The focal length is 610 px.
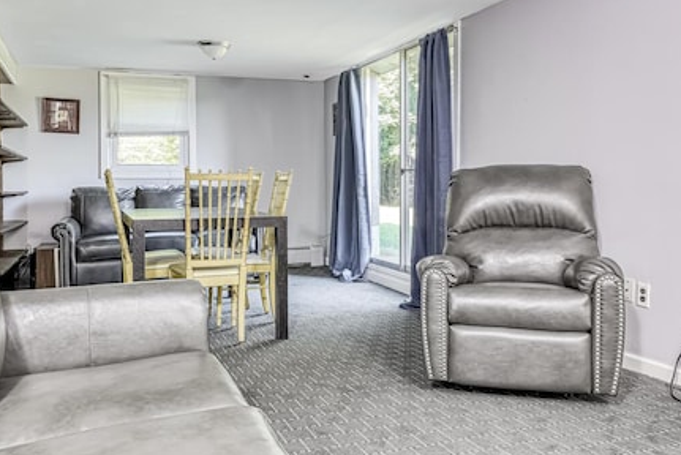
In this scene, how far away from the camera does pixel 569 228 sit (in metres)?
3.10

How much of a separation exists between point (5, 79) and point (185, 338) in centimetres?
465

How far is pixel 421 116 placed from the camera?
466cm

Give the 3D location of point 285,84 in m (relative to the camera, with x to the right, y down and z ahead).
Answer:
(-0.63, -1.63, 6.82)

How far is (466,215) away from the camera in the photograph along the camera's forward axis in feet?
10.7

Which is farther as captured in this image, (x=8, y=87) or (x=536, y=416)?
(x=8, y=87)

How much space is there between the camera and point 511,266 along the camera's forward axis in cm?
307

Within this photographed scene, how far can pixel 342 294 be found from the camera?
5.20m

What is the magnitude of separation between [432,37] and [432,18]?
0.21 m

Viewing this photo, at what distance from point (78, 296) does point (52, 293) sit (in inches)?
3.0

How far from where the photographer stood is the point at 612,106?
10.6ft

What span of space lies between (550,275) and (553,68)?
4.38 feet

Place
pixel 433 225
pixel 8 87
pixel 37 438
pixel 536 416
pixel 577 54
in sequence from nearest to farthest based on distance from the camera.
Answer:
pixel 37 438
pixel 536 416
pixel 577 54
pixel 433 225
pixel 8 87

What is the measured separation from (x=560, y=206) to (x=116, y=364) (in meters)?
2.32

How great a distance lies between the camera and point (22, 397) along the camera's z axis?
4.46ft

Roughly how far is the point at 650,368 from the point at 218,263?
236cm

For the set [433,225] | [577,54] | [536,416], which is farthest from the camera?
[433,225]

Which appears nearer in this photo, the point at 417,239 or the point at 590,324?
the point at 590,324

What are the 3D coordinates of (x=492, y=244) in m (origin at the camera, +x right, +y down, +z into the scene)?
(0.78, 0.08, 3.13)

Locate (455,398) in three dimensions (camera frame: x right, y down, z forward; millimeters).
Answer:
(499, 741, 2690)

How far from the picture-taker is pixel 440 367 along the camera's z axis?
8.95ft

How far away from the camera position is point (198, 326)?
1.76 m

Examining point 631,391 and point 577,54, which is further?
point 577,54
